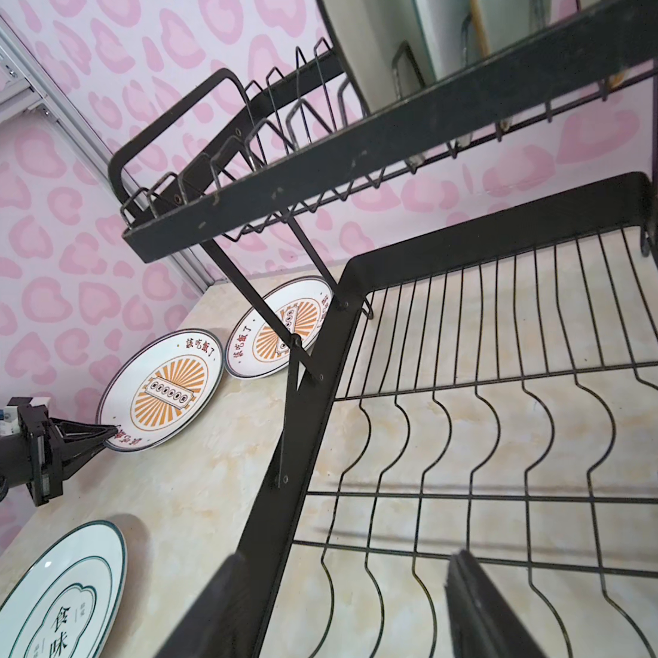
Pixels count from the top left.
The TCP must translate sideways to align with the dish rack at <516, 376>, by 0.145 m to the right.
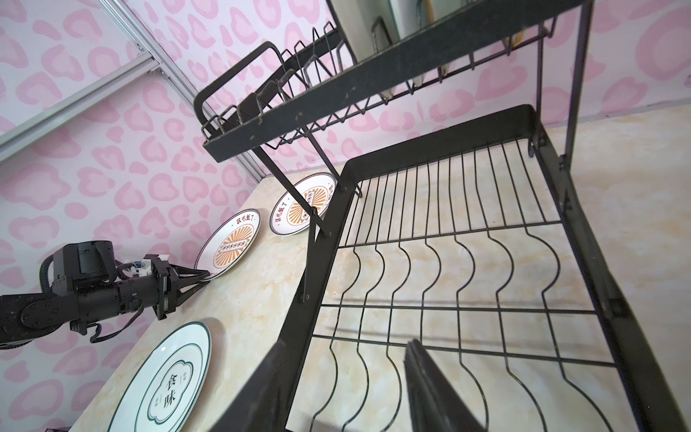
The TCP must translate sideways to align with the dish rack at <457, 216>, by 0.158 m to the right.
